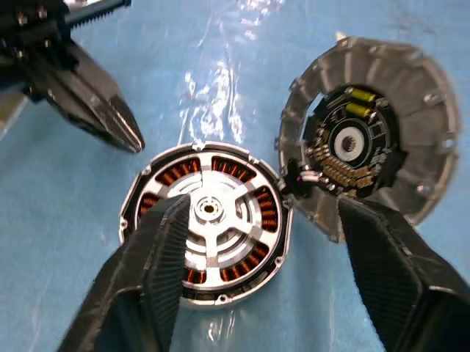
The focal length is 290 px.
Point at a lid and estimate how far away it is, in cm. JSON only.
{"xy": [371, 120], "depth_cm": 12.8}
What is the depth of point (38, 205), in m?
0.195
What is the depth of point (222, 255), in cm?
15.8
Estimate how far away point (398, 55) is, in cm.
11.3
